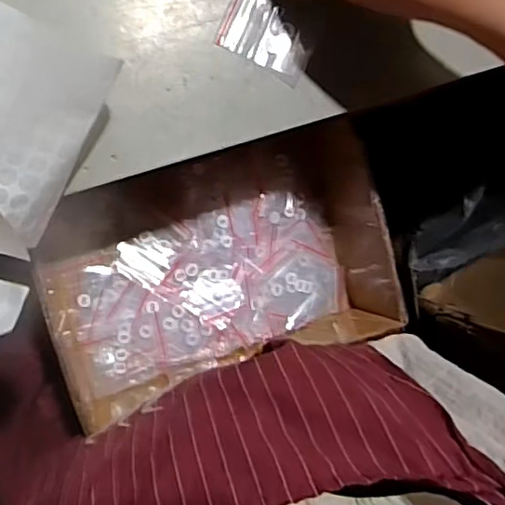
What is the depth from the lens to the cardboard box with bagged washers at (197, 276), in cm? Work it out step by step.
Edge pixels: (46, 326), (384, 213)
Actual span across the view ≈ 27.9 cm
Span in pixels = √((384 - 46)² + (326 - 213)²) = 356 px
Focal length ≈ 580 px
Distance from the camera = focal length · actual span / span in pixels = 580 · 27.9 / 356 = 45.5 cm
